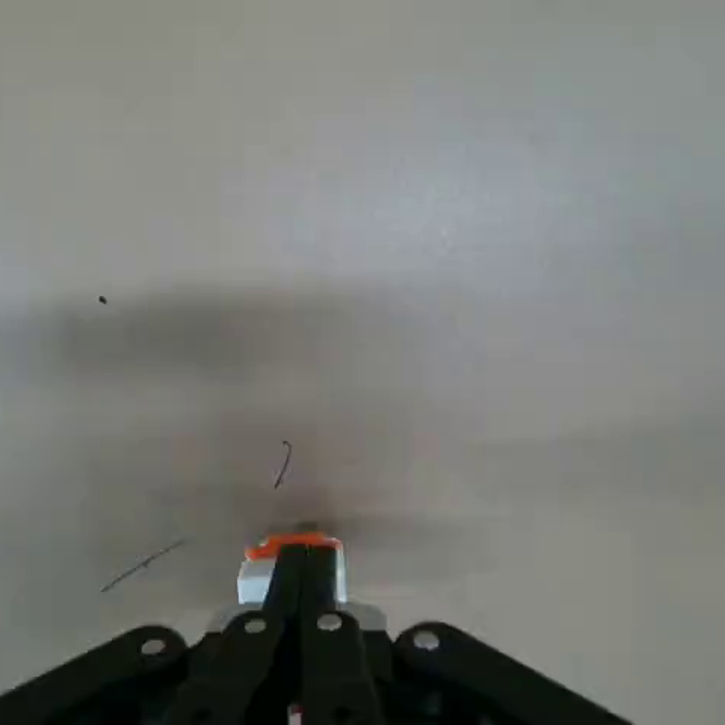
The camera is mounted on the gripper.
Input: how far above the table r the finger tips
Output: approximately 8.3cm
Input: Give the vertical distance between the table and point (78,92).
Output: approximately 0.0cm
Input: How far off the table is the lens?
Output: approximately 22.9cm
